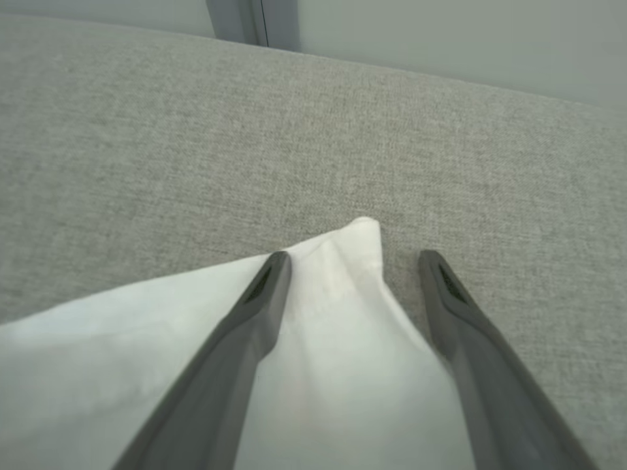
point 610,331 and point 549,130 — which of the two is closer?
point 610,331

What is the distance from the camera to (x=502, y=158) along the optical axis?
13.3cm

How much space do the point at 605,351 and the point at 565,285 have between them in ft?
0.081

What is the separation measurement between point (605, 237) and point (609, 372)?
0.054 meters

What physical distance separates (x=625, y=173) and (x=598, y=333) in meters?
0.081

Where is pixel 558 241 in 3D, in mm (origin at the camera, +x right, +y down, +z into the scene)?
(97, 3, 119)

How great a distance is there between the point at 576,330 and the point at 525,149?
79mm

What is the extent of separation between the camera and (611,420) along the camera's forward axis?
0.090m

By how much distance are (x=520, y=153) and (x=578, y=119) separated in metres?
0.043

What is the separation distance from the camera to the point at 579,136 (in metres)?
0.139

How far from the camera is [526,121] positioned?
143 millimetres

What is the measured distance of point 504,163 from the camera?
132 mm

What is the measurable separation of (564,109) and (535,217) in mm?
68

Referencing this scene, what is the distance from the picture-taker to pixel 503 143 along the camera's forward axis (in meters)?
0.137

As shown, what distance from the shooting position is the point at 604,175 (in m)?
0.131

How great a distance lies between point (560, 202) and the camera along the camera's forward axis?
0.126 m

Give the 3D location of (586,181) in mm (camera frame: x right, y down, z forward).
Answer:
(119, -23, 130)

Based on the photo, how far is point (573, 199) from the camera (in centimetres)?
12.6

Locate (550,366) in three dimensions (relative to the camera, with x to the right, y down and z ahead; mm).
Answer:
(77, 43, 98)
